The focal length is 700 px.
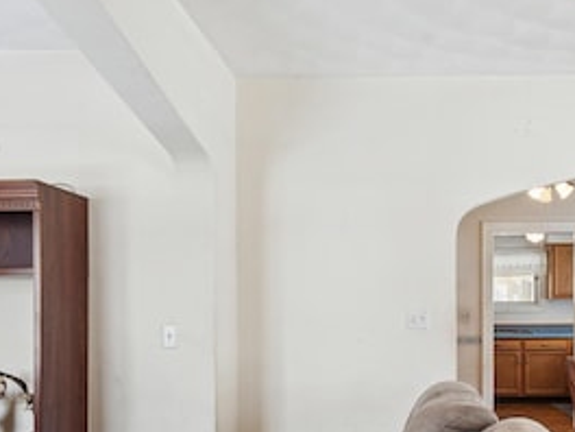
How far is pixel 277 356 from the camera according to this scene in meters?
3.79

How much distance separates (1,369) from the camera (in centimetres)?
362

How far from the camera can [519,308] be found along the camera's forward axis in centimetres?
936

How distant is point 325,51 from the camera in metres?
3.55

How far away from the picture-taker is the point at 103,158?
12.2ft

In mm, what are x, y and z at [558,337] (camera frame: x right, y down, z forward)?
(3477, 1536, 8512)

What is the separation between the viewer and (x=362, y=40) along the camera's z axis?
3381mm

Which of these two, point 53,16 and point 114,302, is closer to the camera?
point 53,16

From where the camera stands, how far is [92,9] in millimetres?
2446

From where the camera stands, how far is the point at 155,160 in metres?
3.67

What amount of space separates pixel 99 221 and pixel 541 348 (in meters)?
6.58

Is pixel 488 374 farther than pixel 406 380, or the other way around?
pixel 488 374

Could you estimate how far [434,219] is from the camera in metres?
3.77

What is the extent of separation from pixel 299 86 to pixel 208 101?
634mm

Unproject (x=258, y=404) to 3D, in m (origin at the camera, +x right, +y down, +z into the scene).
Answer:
(-0.15, 1.02, 3.78)

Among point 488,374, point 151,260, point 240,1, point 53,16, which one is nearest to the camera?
point 53,16

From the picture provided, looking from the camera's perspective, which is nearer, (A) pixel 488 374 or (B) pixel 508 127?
(B) pixel 508 127

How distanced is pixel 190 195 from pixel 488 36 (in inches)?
63.8

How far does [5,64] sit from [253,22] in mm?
1336

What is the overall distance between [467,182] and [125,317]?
75.1 inches

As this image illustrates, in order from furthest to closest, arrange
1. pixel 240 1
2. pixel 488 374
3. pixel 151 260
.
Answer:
pixel 488 374 > pixel 151 260 > pixel 240 1

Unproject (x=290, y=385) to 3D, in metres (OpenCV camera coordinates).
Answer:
(0.02, 0.92, 3.76)

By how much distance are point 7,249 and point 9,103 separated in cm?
73
